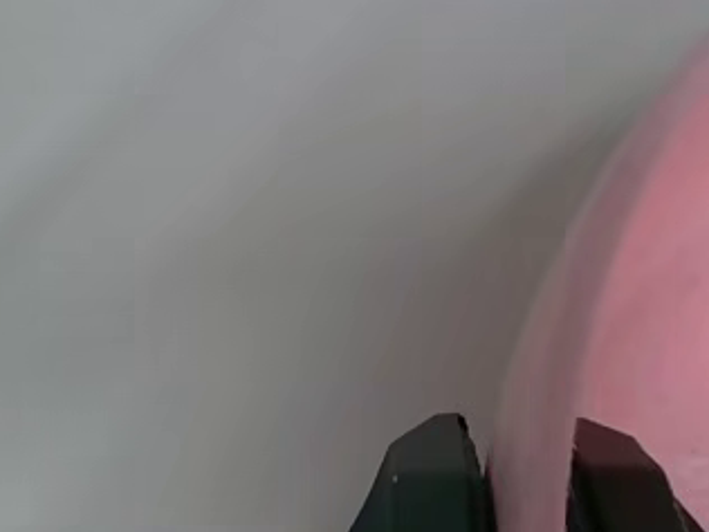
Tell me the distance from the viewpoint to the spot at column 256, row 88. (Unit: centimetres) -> approximately 16 centimetres
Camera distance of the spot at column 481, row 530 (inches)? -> approximately 3 inches
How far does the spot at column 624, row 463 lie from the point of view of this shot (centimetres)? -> approximately 7 centimetres
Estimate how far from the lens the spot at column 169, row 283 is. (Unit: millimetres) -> approximately 142 millimetres
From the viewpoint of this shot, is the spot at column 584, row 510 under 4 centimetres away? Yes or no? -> no
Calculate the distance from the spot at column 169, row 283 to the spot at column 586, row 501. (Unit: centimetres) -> approximately 9 centimetres
